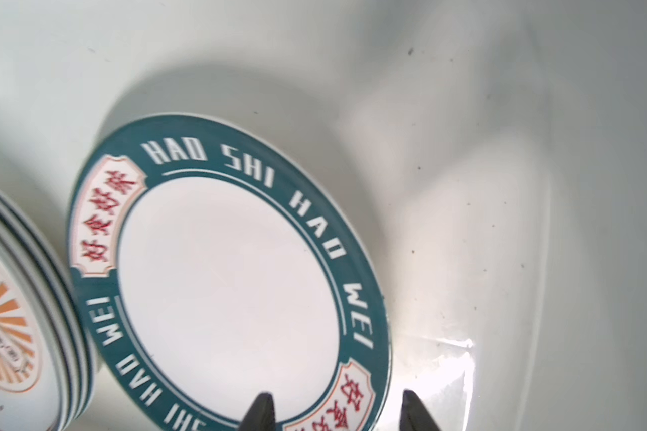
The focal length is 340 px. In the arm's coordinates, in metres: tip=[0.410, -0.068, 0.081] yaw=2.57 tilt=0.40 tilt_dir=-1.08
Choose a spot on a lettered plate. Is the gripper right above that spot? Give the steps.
Lettered plate: pixel (227, 292)
Where the gripper would land: (368, 316)
Error right in the image ≈ -0.076 m
Error up in the image ≈ -0.010 m (as if seen from straight overhead; perspective puts the point's pixel above the landing spot)
Image right, in the arm's axes = (cos(yaw), sin(yaw)) = (cos(2.57), sin(2.57)) = (-0.841, 0.541)
Image up, in the arm's axes = (-sin(yaw), cos(yaw)) = (-0.541, -0.841)
Move = error right · image right + error up · image up = -0.076 · (-0.841, 0.541) + (-0.010) · (-0.541, -0.841) = (0.069, -0.033) m
Goal = tip + move = (0.410, -0.068) + (0.069, -0.033) = (0.479, -0.101) m
Length of the move = √(0.069² + (-0.033)²) = 0.076 m
Lined up (within 0.02 m)? 0.076 ≥ 0.02, so no
